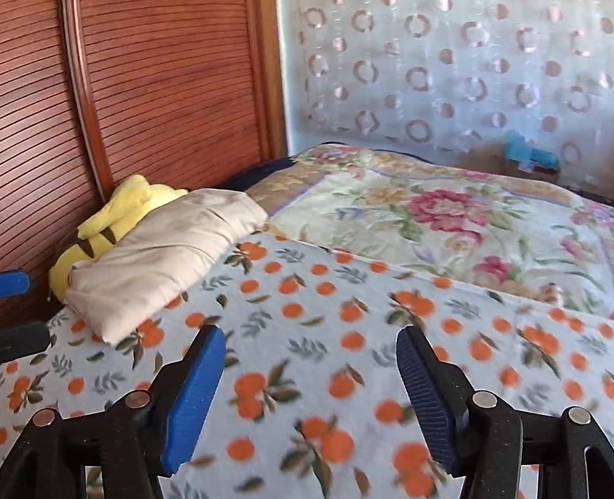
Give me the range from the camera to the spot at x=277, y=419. 19.8 centimetres
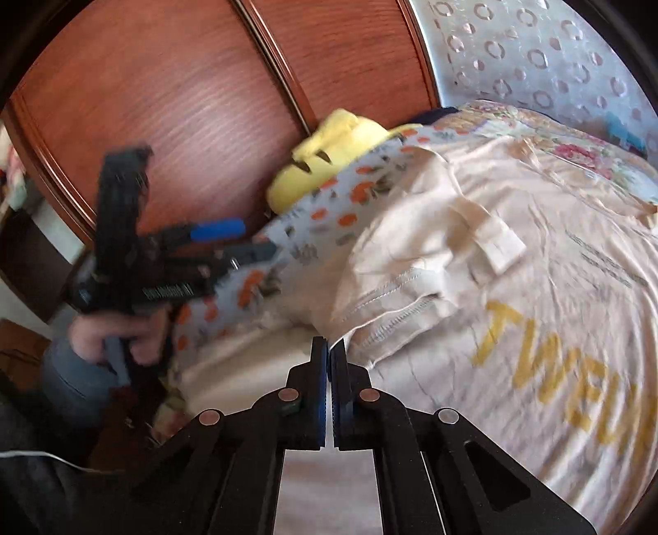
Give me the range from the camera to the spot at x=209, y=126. 53.2 centimetres
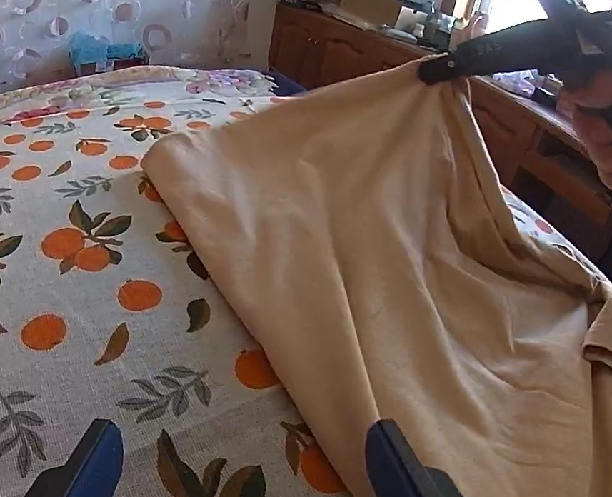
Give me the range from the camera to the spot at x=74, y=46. 159.4 centimetres
